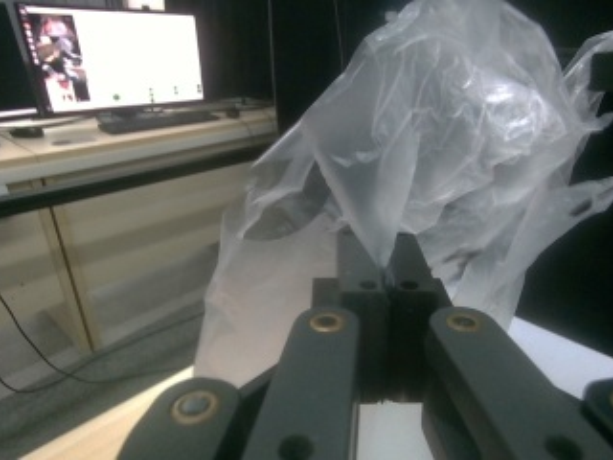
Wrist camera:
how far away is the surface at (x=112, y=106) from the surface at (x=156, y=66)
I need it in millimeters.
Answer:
~246 mm
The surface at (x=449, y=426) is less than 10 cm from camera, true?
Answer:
yep
